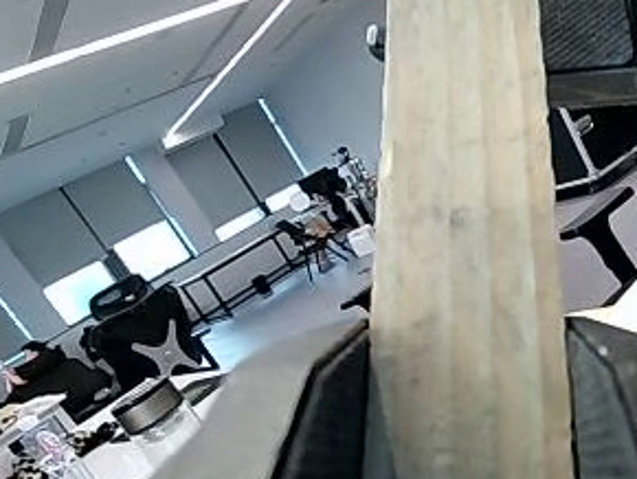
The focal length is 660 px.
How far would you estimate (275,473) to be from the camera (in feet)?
0.199

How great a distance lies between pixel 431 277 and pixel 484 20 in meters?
0.047

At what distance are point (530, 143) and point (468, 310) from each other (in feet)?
0.096

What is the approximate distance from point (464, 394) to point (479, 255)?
2.0cm

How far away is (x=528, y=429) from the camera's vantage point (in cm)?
8.1

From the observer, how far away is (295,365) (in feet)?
0.252

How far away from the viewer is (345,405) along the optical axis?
7.9 cm

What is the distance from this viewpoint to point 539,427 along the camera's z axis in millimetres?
81

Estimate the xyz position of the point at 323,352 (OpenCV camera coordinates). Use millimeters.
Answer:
(1, 14, 81)

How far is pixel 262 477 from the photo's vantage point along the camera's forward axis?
0.060m

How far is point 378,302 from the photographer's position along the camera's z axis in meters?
0.093

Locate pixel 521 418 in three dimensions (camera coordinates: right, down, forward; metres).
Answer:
(0.026, 0.023, 0.081)

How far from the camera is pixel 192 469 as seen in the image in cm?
6.3

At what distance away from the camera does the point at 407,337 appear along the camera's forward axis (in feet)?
0.294

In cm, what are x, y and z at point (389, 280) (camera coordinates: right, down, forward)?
(1.0, 0.6, 9.5)

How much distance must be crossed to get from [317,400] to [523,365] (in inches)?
1.19
